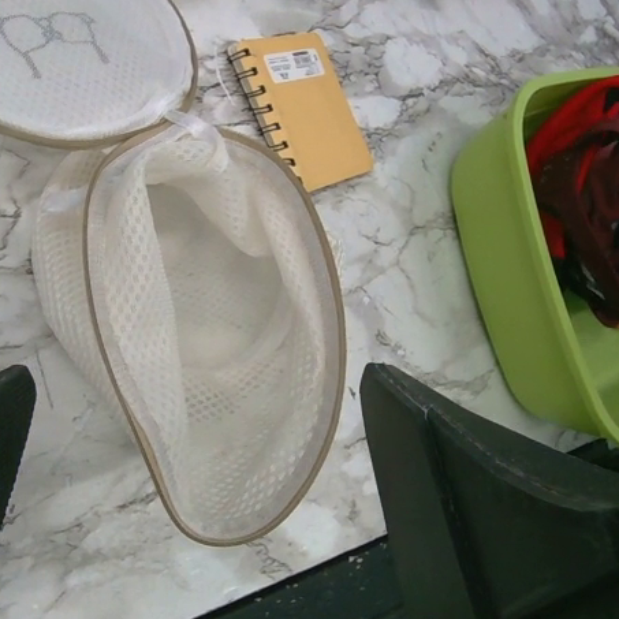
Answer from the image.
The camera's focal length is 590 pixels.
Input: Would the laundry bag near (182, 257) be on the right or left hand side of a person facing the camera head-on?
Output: right
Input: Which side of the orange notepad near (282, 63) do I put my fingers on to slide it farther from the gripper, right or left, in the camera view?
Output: left
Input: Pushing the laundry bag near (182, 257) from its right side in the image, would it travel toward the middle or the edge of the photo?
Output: the edge
